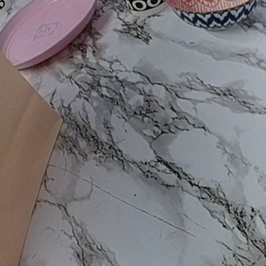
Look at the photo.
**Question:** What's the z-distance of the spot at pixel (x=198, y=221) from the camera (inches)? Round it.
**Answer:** 9 inches

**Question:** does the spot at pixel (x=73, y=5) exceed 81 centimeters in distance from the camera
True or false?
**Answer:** false

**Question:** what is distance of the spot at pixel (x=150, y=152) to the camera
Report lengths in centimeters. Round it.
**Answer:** 29 centimeters

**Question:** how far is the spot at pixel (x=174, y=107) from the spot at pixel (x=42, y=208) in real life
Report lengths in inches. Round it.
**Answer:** 7 inches

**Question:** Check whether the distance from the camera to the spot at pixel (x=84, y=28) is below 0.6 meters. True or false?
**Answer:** true

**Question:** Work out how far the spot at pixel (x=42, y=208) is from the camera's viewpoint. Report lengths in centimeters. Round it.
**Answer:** 30 centimeters

